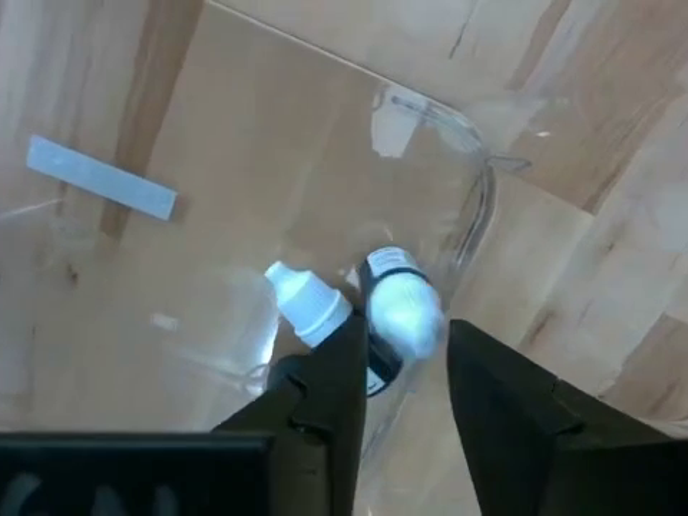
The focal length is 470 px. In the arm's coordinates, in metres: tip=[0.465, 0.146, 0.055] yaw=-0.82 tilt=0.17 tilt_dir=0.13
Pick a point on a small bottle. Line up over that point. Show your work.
Small bottle: pixel (406, 317)
Going straight down, the gripper lands at: (411, 332)
Error right in the image ≈ -0.001 m
Error up in the image ≈ 0.004 m
Image right, in the arm's axes = (cos(yaw), sin(yaw)) = (cos(-0.82), sin(-0.82)) = (0.682, -0.731)
Image up, in the arm's axes = (-sin(yaw), cos(yaw)) = (0.731, 0.682)
Move = error right × image right + error up × image up = -0.001 × (0.682, -0.731) + 0.004 × (0.731, 0.682) = (0.002, 0.003) m
Target = tip + move = (0.465, 0.146) + (0.002, 0.003) = (0.467, 0.149) m
Length of the move = √(0.002² + 0.003²) = 0.004 m
Lined up already (within 0.02 m)? 0.004 < 0.02, so yes
